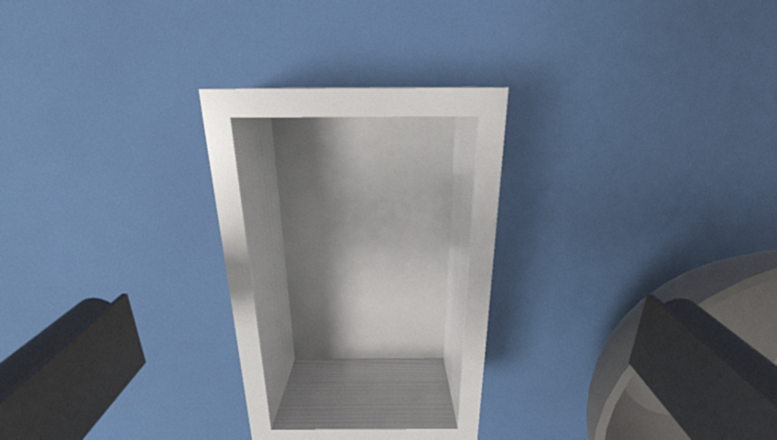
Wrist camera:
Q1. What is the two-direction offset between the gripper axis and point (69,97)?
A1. Left: 0.100 m; up: 0.044 m

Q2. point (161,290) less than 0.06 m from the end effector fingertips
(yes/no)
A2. No

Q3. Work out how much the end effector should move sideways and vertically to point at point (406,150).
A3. Right: 0.006 m; up: 0.028 m

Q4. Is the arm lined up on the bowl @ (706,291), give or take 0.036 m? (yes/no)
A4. No

